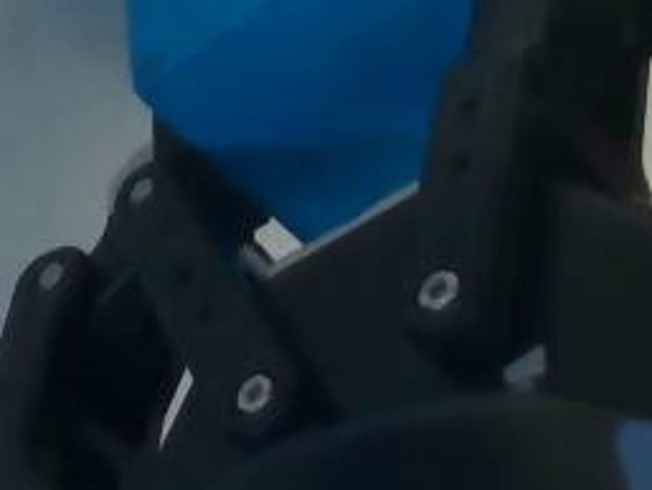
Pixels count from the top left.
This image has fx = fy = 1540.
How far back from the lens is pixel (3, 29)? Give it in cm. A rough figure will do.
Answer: 29
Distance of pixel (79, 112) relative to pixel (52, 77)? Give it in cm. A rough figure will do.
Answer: 1
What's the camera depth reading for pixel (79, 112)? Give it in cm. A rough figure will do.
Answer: 31
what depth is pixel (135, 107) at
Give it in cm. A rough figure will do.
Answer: 31
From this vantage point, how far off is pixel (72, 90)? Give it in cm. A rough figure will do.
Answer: 30
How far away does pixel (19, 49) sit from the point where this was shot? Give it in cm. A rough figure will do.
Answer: 29
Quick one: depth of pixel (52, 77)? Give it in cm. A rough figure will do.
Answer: 30
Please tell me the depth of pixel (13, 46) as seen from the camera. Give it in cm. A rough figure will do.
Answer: 29
